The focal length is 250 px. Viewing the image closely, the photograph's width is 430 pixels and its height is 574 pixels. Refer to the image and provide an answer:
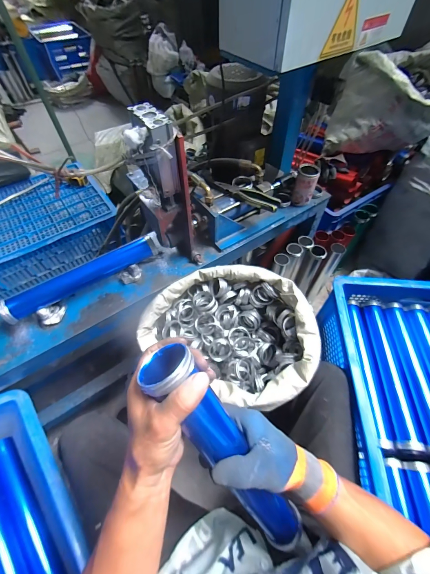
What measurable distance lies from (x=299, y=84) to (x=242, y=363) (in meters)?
0.729

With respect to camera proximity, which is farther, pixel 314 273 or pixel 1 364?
pixel 314 273

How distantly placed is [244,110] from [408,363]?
80.1 centimetres

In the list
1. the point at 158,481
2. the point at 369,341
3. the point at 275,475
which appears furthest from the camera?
the point at 369,341

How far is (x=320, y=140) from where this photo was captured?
983 mm

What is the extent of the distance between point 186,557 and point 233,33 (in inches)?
37.96

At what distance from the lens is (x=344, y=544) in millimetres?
301

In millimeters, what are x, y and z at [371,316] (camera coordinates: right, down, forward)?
(432, 80, 697)

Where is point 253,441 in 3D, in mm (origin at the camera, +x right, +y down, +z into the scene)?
(45, 183, 298)

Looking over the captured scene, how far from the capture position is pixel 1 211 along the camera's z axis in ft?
3.196

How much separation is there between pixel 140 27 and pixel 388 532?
2.646 m

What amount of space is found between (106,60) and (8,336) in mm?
2406

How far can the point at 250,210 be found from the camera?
28.79 inches

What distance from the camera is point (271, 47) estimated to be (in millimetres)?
470

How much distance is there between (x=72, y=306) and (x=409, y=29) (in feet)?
6.144

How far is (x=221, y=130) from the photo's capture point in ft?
2.520

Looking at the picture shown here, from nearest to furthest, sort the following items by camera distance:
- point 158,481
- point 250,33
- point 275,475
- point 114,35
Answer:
point 158,481, point 275,475, point 250,33, point 114,35

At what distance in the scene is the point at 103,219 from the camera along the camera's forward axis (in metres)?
0.974

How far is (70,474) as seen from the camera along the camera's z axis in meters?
0.461

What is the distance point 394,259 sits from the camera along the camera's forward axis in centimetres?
107.4

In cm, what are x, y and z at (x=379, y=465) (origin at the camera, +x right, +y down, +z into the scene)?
(29.1, 31.5, 44.7)

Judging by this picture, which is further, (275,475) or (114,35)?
(114,35)
